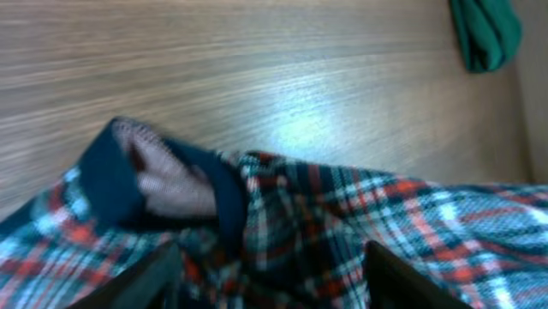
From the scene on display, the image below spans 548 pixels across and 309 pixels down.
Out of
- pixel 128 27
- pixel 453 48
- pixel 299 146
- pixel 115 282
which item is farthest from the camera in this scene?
pixel 453 48

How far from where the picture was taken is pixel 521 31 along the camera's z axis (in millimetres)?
494

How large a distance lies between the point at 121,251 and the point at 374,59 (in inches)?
12.65

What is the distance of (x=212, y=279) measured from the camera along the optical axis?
0.165 metres

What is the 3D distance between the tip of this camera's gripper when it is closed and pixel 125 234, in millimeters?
100

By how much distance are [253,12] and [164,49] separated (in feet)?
0.287

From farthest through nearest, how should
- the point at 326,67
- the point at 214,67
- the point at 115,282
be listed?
the point at 326,67
the point at 214,67
the point at 115,282

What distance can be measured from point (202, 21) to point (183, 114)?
0.245 feet

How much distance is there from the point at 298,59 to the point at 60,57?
18.4 cm

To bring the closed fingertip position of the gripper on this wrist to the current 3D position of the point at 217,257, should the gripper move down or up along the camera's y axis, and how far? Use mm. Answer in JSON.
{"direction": "down", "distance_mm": 28}

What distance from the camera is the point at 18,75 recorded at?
0.496 feet

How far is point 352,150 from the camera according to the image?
0.996 feet

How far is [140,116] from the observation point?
18.5 centimetres

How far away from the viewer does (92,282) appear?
0.479 ft

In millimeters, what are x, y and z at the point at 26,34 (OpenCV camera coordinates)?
(-139, -67, 154)

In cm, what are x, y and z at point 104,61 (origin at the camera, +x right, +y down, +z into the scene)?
(-10.8, -5.9, 17.4)

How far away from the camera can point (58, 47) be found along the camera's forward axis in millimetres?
161

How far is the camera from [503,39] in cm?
46.5

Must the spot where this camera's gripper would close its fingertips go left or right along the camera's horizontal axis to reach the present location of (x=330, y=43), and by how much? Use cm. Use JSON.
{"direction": "right", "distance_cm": 5.9}

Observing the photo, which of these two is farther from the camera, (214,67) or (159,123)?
(214,67)

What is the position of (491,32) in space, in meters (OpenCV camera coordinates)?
(0.357, -0.203, 0.453)

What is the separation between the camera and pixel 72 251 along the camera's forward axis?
14.4cm

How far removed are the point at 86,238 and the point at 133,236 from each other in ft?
0.072

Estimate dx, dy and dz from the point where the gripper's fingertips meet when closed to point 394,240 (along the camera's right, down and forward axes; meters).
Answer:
(0.058, 0.007, 0.038)

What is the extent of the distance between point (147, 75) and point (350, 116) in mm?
205

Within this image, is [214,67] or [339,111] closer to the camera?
[214,67]
